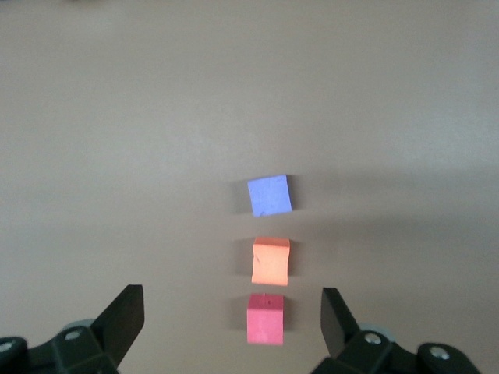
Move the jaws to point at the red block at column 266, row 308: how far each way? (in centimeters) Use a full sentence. Aligning the claw with the red block at column 266, row 308 in the end effector's frame takes 3.4 centimeters to the right and 16.5 centimeters down.
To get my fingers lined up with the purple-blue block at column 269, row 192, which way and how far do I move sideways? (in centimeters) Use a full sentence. Seen from the wrist camera, the purple-blue block at column 269, row 192 is offset from the fingertips by 3.7 centimeters to the right.
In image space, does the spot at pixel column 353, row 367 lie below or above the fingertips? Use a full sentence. In the picture, the spot at pixel column 353, row 367 is below the fingertips.
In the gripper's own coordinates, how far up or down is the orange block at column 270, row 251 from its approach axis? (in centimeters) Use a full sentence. The up/down move of the end effector in its own frame that lines it up with the orange block at column 270, row 251 is 6.5 centimeters down.
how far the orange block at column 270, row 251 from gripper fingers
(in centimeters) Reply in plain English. Straight-line range from the fingertips to the orange block at column 270, row 251: 33.0 centimeters.
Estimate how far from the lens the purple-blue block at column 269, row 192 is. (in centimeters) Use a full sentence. Looking through the camera, the purple-blue block at column 269, row 192 is about 47.7 centimeters away.
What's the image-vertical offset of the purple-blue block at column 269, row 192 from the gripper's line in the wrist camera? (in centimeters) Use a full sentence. The vertical component of the purple-blue block at column 269, row 192's offset from the gripper axis, in the wrist image, is 3.1 centimeters up.
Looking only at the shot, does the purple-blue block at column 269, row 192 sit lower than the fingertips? No.
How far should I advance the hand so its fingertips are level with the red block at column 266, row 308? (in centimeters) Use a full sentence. Counting only the direction the gripper points, the red block at column 266, row 308 is ahead of the jaw tips by 32.8 centimeters.
